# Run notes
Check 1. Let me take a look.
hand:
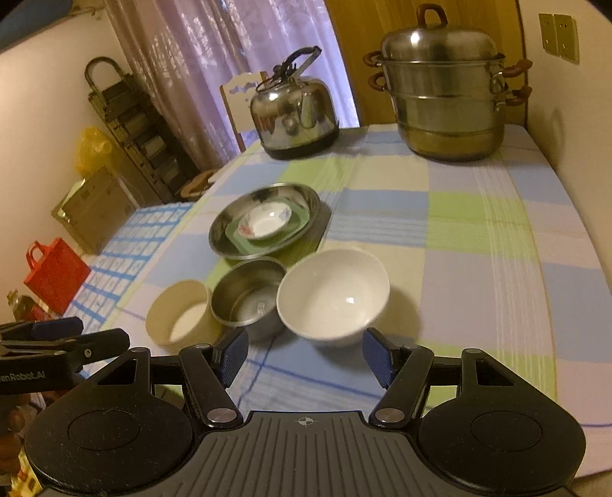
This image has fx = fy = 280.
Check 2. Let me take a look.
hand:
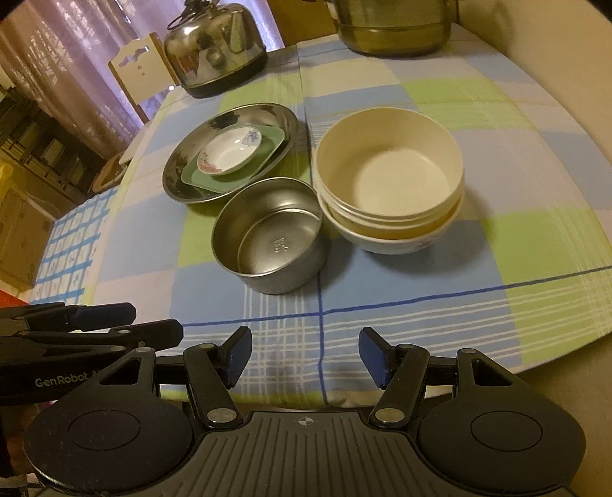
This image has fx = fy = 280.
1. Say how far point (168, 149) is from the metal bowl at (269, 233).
~34.6 centimetres
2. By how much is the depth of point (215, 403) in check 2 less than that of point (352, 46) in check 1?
52.5 centimetres
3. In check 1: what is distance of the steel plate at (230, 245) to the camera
~50.4 centimetres
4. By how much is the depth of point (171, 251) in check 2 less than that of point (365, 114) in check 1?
39.1 centimetres
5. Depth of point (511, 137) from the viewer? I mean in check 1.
~51.8 centimetres
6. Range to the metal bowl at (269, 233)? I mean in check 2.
~30.8 centimetres
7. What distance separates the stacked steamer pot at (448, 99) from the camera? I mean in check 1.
~41.2 centimetres
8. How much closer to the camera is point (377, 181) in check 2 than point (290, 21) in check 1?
94.2 centimetres
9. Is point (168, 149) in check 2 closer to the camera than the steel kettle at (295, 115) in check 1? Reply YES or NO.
YES
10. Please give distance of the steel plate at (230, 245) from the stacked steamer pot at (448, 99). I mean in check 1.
~48.6 centimetres
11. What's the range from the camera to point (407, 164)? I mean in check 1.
~54.9 centimetres
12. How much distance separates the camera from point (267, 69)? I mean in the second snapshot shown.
~54.8 centimetres
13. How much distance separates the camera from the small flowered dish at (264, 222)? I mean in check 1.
~53.5 centimetres
